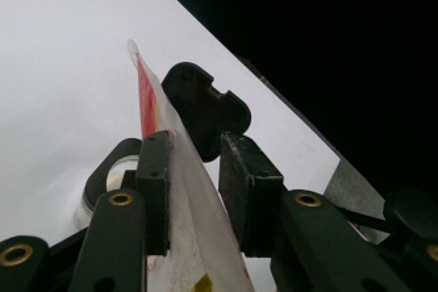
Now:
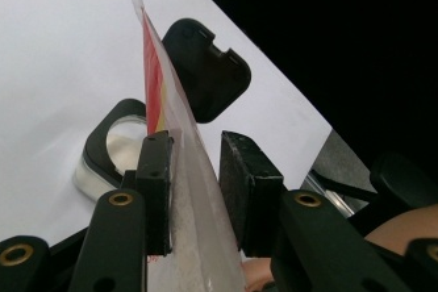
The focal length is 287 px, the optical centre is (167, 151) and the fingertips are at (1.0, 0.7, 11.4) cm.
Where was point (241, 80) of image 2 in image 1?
[241, 121]
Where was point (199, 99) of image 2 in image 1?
[199, 138]
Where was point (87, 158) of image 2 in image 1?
[87, 200]
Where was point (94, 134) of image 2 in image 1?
[94, 176]
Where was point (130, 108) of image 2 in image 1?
[132, 148]
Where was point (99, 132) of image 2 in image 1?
[99, 173]
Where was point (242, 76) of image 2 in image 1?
[242, 117]
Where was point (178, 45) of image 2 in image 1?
[177, 87]
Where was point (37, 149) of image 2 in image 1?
[39, 188]
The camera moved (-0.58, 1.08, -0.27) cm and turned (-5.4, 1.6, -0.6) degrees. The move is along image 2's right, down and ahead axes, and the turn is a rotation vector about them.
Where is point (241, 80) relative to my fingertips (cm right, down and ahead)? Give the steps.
Same point in image 1: (241, 121)
Lens distortion: small
Corrected for the turn = (241, 121) rotated by (5.4, -1.6, 0.6) degrees = (234, 94)
Shift in y = 94 - 80 = 14 px
Pixels from centre = 94 - 151 = -57 px
Depth = (focal length × move down - pixels from centre × move ahead) / shift = (287 × 1.08 - (-57) × (-0.27)) / 14 = (309.96 - 15.39) / 14 = 294.57 / 14 = 21.0 cm
Right of the camera = (x - centre x) × depth / focal length = (241 - 167) × 21.0 / 287 = 5.4 cm
Down from the camera = (y - centre y) × depth / focal length = (80 - 151) × 21.0 / 287 = -5.2 cm
Offset = (right, down, depth) - fingertips = (5.4, -5.2, 21.0) - (1.0, 0.7, 11.4) = (4.4, -5.9, 9.6) cm
Would the fingertips close on that exact spot? no
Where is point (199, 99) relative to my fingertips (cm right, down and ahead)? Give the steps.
Same point in image 1: (199, 138)
Lens distortion: small, but there's too little parallax to triangulate reliably
Estimated depth ≈ 23.0 cm
Right of the camera = (x - centre x) × depth / focal length = (199 - 167) × 23.0 / 287 = 2.6 cm
Down from the camera = (y - centre y) × depth / focal length = (99 - 151) × 23.0 / 287 = -4.2 cm
Offset = (right, down, depth) - fingertips = (2.6, -4.2, 23.0) - (1.0, 0.7, 11.4) = (1.6, -4.9, 11.6) cm
Would the fingertips close on that exact spot? no
